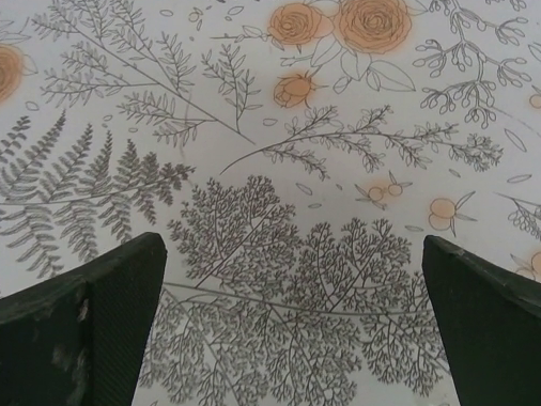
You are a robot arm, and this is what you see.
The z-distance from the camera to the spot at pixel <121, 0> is 9.6in.
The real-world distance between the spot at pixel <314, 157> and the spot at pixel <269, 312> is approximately 3.0in.
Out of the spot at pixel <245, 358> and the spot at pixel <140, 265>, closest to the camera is the spot at pixel <140, 265>.
